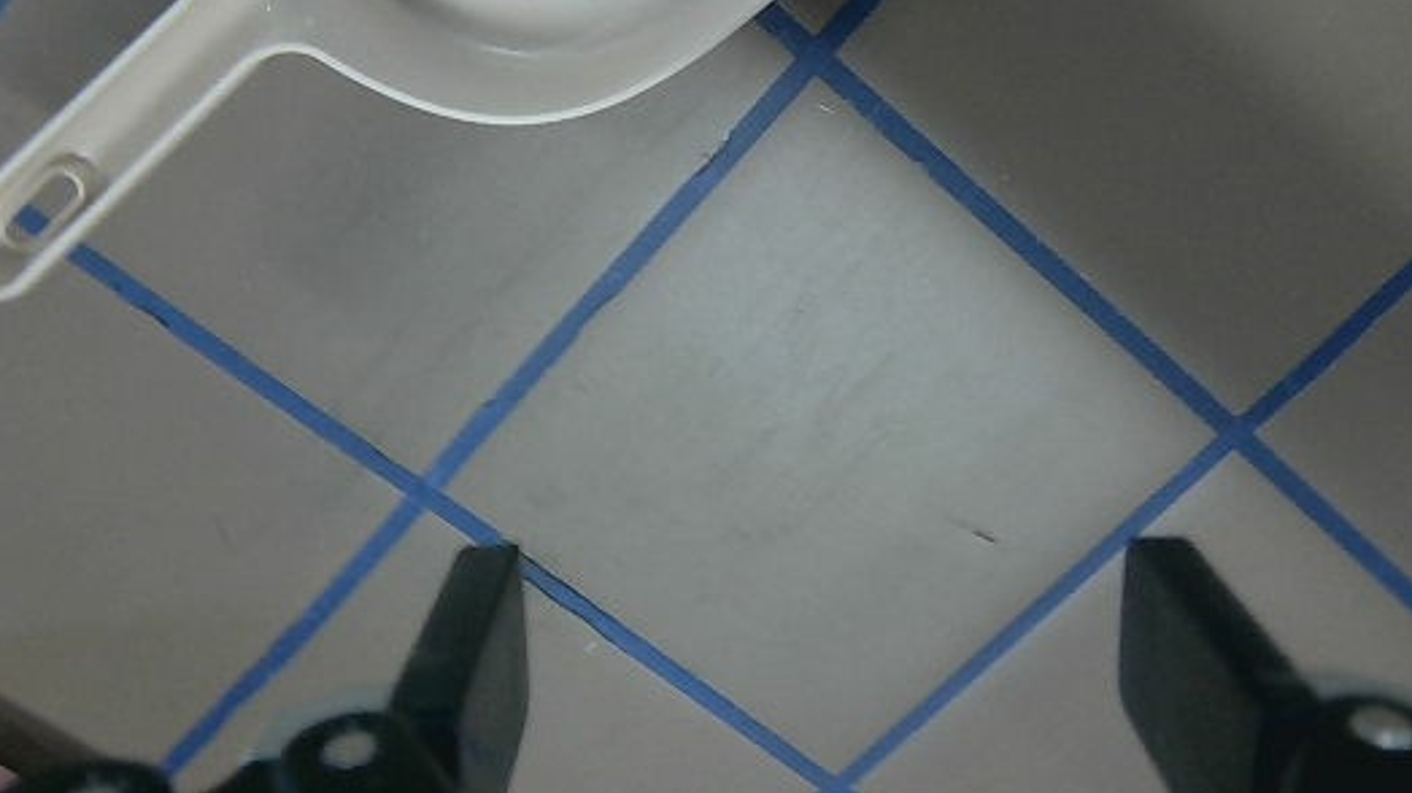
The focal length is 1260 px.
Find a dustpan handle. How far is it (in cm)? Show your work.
Location: (55, 190)
Edges: (74, 99), (144, 171)
Span in the image = √((144 - 74)² + (171 - 99)²) = 100 px
True span ≈ 2.9 cm
Depth = focal length · true span / span in the image = 1260 · 2.9 / 100 = 36.5 cm
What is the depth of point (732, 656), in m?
0.550
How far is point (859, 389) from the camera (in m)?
0.508
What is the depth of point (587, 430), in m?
0.511
